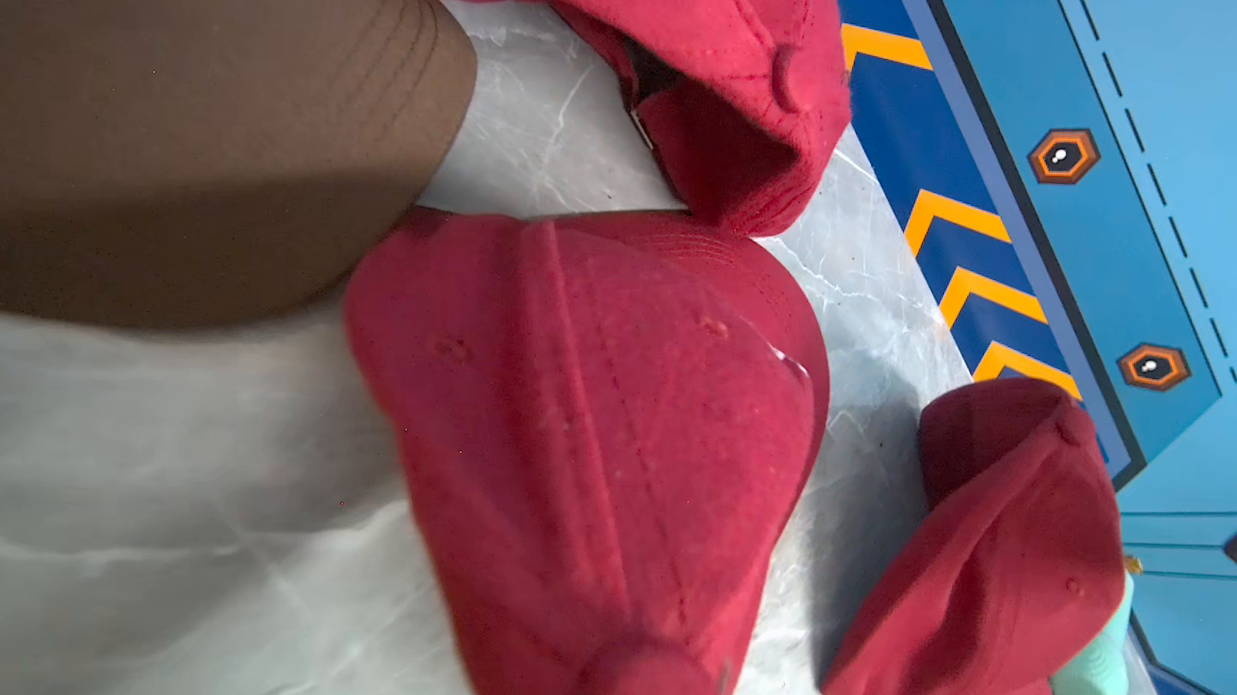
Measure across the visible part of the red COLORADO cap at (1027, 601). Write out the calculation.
True size ≈ 9.2 cm
Endpoints: (901, 555), (1101, 628)
Size in pixels = √((1101 − 901)² + (628 − 555)²) = 213 px
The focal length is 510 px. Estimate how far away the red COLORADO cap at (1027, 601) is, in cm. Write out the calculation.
Depth = focal length × true size / size in pixels = 510 × 9.2 / 213 = 22.0 cm
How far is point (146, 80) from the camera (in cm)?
10.8
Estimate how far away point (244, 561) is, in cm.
12.2
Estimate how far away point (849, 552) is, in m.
0.28
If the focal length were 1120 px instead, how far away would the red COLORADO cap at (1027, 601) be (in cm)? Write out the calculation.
Depth = focal length × true size / size in pixels = 1120 × 9.2 / 213 = 48.4 cm
